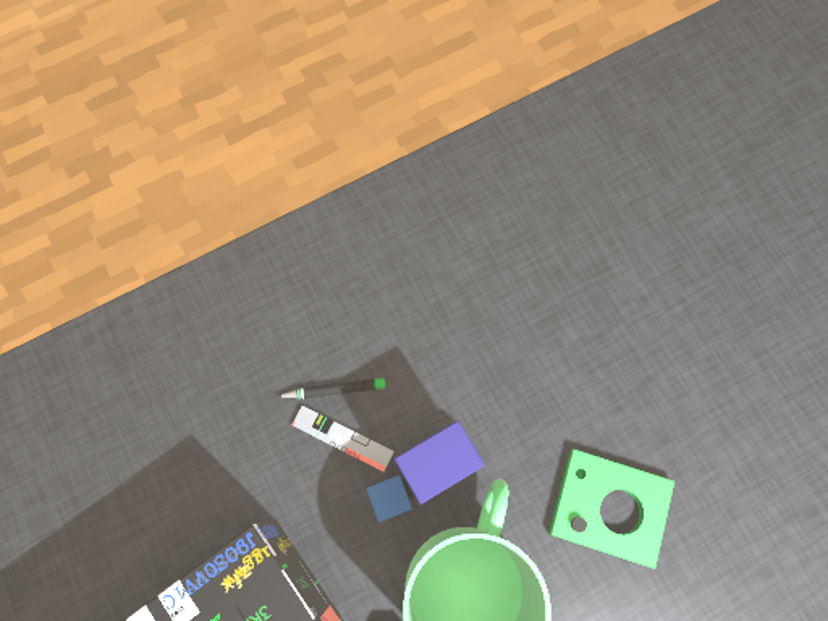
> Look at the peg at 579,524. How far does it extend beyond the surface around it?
6 millimeters.
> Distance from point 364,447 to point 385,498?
47 millimeters.
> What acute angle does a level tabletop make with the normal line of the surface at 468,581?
90 deg.
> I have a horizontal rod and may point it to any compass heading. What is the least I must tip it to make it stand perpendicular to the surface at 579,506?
90 deg.
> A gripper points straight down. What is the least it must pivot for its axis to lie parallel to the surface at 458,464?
90 deg.
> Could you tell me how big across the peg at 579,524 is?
11 millimeters.
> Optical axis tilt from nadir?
15 deg.
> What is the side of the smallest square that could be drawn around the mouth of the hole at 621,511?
33 millimeters.
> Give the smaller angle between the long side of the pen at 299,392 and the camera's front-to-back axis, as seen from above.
83 deg.
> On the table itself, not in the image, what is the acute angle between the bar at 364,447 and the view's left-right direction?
26 deg.
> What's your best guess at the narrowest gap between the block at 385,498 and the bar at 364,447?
7 millimeters.
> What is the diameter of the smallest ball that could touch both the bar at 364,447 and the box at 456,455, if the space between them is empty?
6 millimeters.
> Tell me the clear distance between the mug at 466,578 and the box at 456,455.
12 millimeters.
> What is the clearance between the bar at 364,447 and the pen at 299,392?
5 millimeters.
